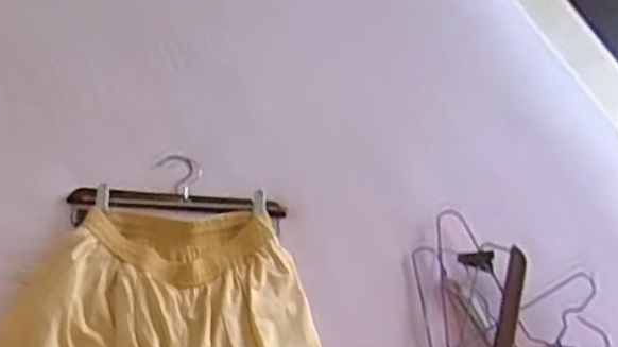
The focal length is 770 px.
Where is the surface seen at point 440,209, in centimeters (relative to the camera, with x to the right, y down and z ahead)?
(18.2, 5.5, 116.7)

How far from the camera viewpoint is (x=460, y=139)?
4.015 feet

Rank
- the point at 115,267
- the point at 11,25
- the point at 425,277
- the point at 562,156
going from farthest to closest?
the point at 11,25
the point at 562,156
the point at 425,277
the point at 115,267

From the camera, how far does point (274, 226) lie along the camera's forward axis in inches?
43.24

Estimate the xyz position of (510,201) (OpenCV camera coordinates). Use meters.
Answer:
(0.278, 0.044, 1.175)

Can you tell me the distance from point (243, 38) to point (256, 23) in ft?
0.143

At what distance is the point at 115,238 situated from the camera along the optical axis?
103.6cm

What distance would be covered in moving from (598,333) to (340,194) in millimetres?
384

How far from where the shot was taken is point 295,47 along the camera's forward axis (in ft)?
4.218

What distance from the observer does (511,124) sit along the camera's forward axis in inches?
48.78

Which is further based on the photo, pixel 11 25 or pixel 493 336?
pixel 11 25

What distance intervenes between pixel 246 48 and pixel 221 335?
20.44 inches

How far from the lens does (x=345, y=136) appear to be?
1210mm

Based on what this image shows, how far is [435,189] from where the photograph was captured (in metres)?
1.183

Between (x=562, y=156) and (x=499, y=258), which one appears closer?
(x=499, y=258)

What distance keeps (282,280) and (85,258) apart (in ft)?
0.882

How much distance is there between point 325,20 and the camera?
132.3 centimetres

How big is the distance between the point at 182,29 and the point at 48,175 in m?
0.360

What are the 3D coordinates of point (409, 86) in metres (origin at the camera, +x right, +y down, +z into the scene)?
(0.146, -0.130, 1.258)

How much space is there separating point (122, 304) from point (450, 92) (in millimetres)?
605

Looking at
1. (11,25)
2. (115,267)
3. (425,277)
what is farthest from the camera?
(11,25)

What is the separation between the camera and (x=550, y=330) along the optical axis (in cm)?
107.9

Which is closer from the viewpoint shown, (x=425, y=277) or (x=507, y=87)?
(x=425, y=277)
